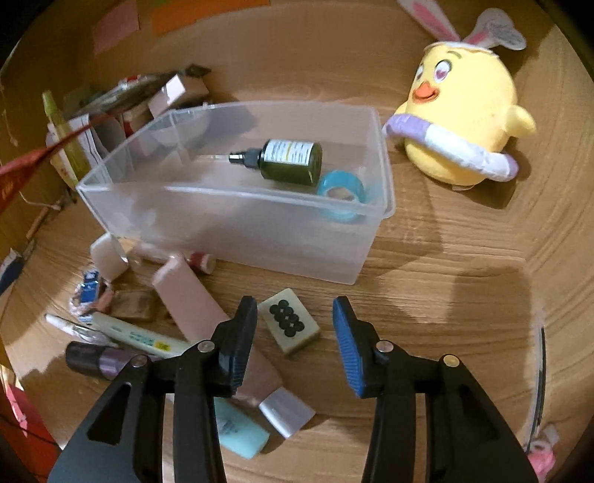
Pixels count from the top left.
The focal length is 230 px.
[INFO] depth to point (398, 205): 204 mm
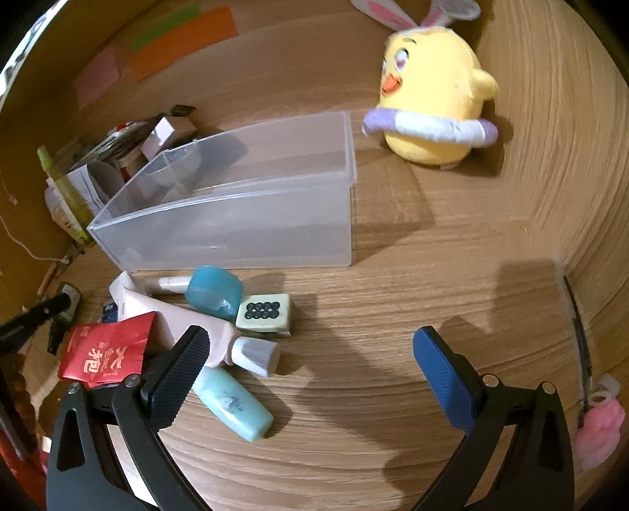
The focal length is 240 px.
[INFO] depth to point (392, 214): 210 mm
